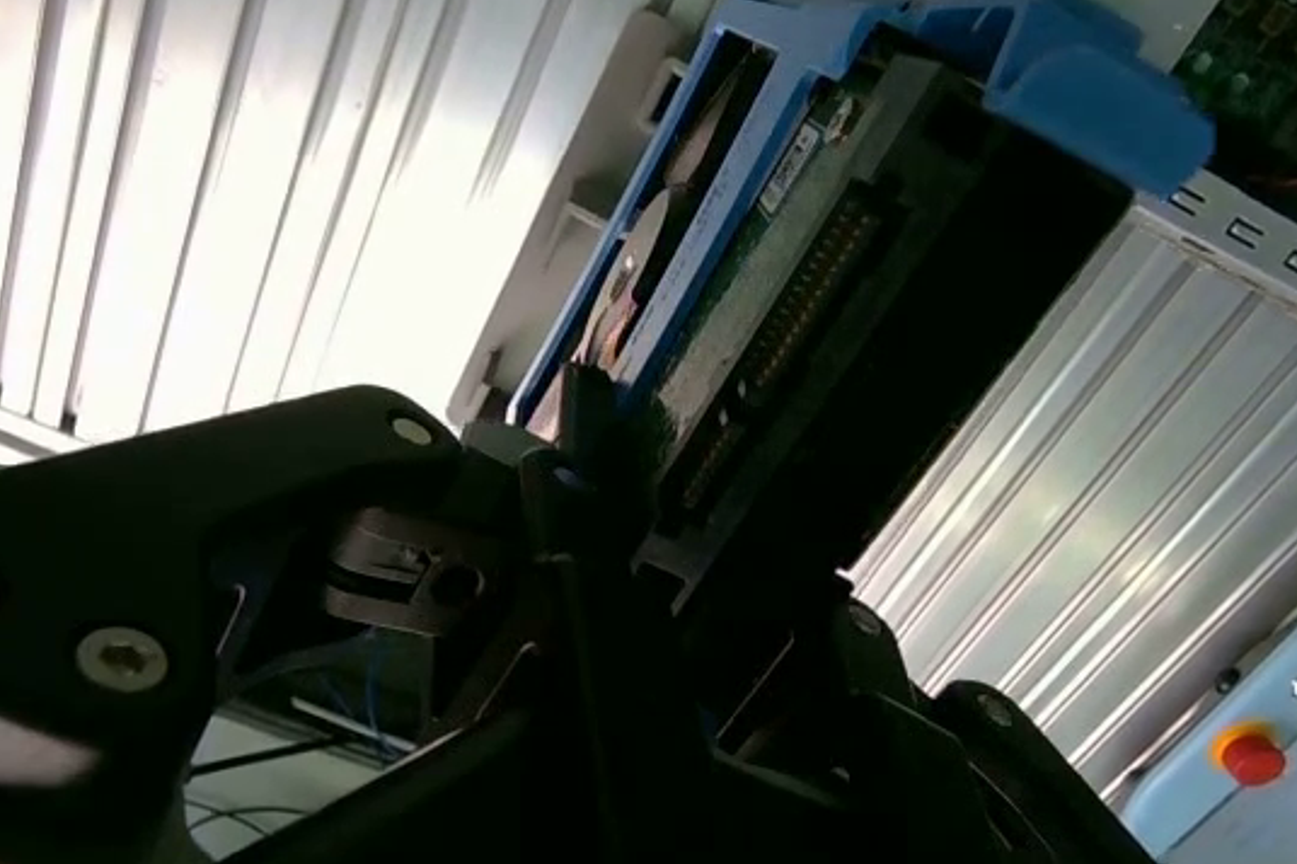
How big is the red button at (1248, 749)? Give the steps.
Actual size ≈ 3.6 cm
Edges: (1248, 722), (1248, 785)
Size in pixels = 785 - 722 = 63 px
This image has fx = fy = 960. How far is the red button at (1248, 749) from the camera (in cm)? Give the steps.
Depth = focal length × actual size / size in pixels = 960 × 3.6 / 63 = 54.9 cm
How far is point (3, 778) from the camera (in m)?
0.066
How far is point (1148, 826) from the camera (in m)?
0.586
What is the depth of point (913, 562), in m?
0.542
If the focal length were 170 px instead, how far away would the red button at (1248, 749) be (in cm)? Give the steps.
Depth = focal length × actual size / size in pixels = 170 × 3.6 / 63 = 9.7 cm
